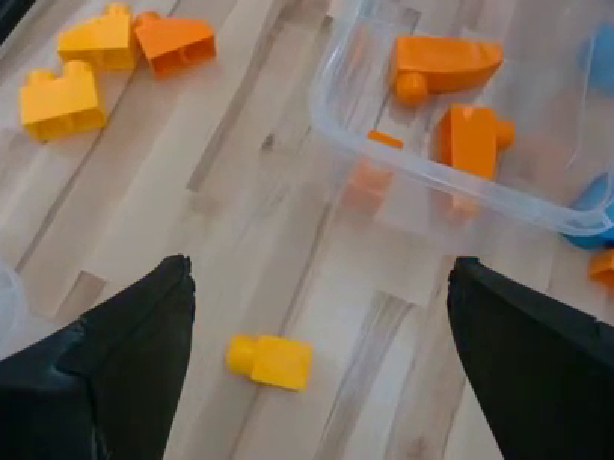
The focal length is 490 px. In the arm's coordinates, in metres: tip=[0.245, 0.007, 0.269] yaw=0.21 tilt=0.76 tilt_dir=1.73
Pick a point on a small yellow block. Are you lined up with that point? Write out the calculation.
Small yellow block: pixel (269, 359)
Where the gripper would land if it went straight down: (277, 363)
Offset right in the image ≈ -0.006 m
Offset up in the image ≈ 0.002 m
Image right, in the arm's axes = (cos(yaw), sin(yaw)) = (cos(0.21), sin(0.21)) = (0.978, 0.208)
Image up, in the arm's axes = (-sin(yaw), cos(yaw)) = (-0.208, 0.978)
Move = offset right × image right + offset up × image up = -0.006 × (0.978, 0.208) + 0.002 × (-0.208, 0.978) = (-0.006, 0.001) m
New position = tip + move = (0.245, 0.007) + (-0.006, 0.001) = (0.239, 0.008) m
Distance to move = √((-0.006)² + 0.001²) = 0.006 m
Lined up (within 0.02 m)? 0.006 < 0.02, so yes
